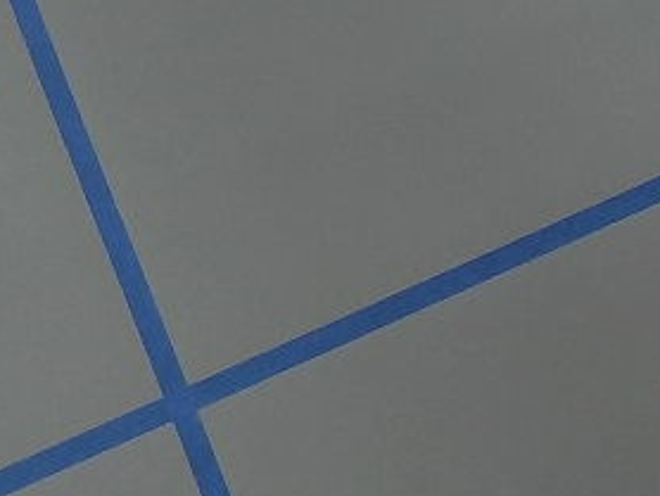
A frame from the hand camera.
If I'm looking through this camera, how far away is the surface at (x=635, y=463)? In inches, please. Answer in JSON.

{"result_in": 16}

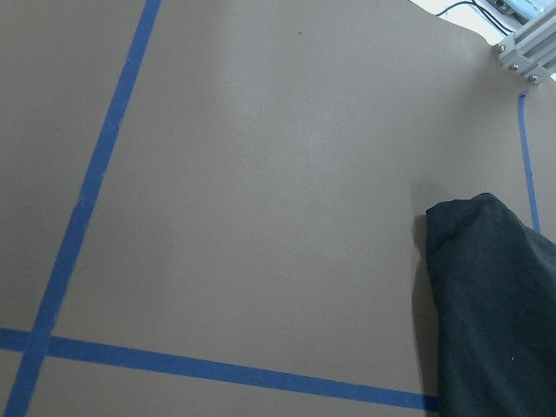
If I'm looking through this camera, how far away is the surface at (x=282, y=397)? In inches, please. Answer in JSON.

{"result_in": 11}

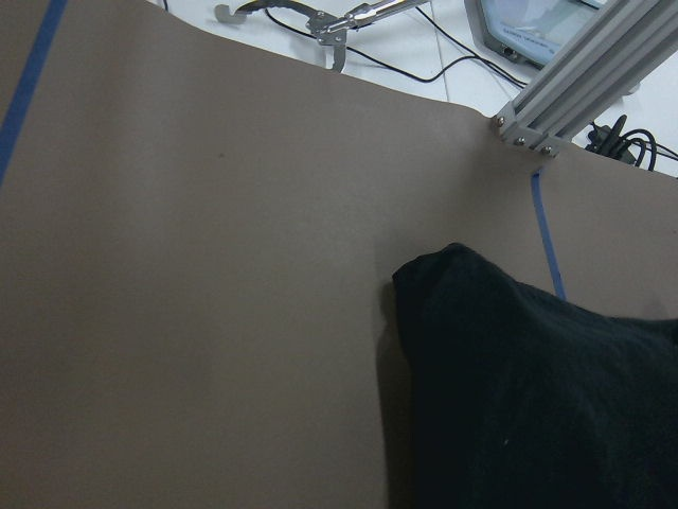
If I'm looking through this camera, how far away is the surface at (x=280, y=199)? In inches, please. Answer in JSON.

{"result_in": 13}

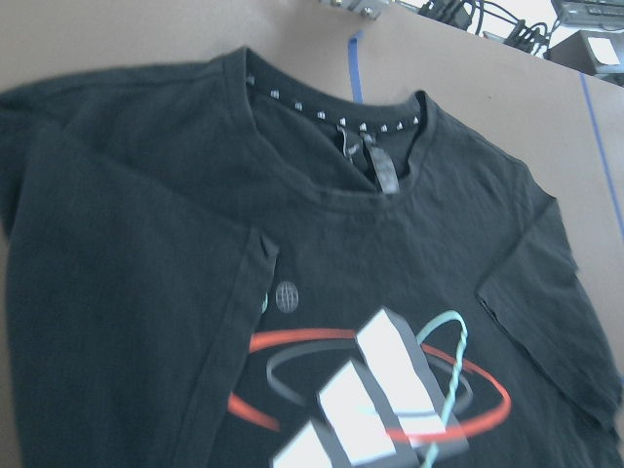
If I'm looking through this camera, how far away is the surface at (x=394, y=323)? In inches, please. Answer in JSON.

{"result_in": 14}

